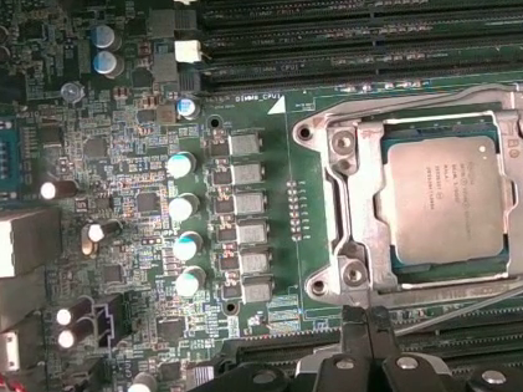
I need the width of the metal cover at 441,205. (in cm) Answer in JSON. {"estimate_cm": 4.3}
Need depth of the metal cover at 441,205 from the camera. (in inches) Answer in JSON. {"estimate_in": 6.8}
